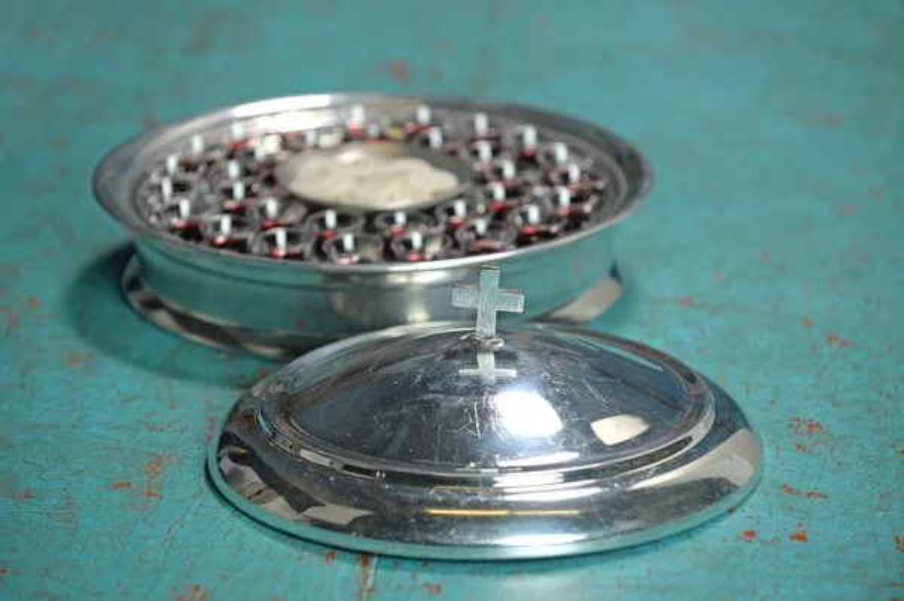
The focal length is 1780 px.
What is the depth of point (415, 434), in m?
0.81
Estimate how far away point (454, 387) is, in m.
0.83
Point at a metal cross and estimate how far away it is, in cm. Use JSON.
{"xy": [487, 300], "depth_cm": 84.9}
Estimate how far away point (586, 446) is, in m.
0.80
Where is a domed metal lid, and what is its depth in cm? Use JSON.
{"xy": [485, 442], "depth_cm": 80.4}
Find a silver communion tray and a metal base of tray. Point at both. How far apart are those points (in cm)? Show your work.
Silver communion tray: pixel (369, 252), depth ~ 100.8 cm
Metal base of tray: pixel (299, 338), depth ~ 96.0 cm
Gap across the image ~ 6.0 cm
Depth gap = 100.8 - 96.0 = 4.8 cm
Straight-line distance = sqrt(gap across the image**2 + depth gap**2) = sqrt(6.0**2 + 4.8**2) = 7.7 cm
